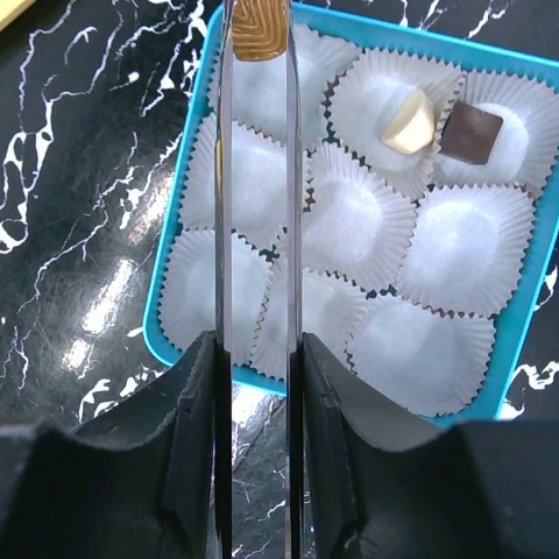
Operator: Would you mind estimating how wide the chocolate at [471, 131] is? Tell me briefly.
Robot: The real-world width of the chocolate at [471, 131] is close to 29 millimeters.
Operator: Depth of the paper cup at [424, 358] from the viewer? Tell me briefly.
Robot: Looking through the camera, the paper cup at [424, 358] is about 258 millimeters away.
Operator: Let me know the depth of the chocolate at [471, 131]. Tell me briefly.
Robot: The estimated depth of the chocolate at [471, 131] from the camera is 240 millimeters.
